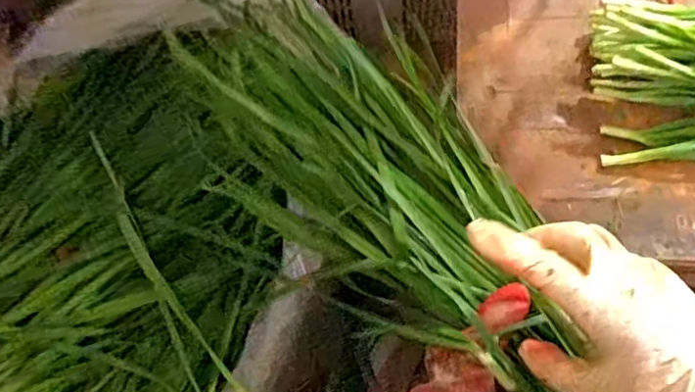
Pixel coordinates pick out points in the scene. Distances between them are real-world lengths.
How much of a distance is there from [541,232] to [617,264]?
4.1 centimetres

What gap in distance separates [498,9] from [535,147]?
0.14 meters

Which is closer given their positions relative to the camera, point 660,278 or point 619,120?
point 660,278

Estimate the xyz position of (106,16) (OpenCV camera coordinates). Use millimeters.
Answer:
(-230, -173, 623)

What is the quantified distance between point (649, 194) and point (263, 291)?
371 millimetres

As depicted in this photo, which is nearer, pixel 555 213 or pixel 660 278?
pixel 660 278

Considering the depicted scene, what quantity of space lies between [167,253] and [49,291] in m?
0.12

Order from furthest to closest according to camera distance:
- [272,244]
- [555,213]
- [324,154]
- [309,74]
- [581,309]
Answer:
[272,244]
[555,213]
[309,74]
[324,154]
[581,309]

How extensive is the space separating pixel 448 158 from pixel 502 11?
0.24 m

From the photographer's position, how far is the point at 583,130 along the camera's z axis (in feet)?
1.75

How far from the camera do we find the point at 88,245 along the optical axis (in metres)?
0.62

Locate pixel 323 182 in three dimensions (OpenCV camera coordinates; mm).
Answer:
(-15, -8, 396)

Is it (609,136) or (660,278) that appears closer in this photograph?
(660,278)

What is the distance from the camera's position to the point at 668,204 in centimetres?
50.5

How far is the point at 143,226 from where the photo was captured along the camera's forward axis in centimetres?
57.2

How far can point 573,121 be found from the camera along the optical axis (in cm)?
53.7

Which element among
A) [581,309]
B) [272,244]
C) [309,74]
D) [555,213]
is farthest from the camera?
[272,244]

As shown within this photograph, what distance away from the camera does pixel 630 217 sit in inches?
19.84

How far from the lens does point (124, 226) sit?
1.890 feet

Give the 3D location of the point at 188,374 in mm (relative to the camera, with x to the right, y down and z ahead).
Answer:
(-145, 166, 561)

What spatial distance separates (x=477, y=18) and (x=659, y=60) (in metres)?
0.18

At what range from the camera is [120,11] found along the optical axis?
621 millimetres

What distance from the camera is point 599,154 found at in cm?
52.2
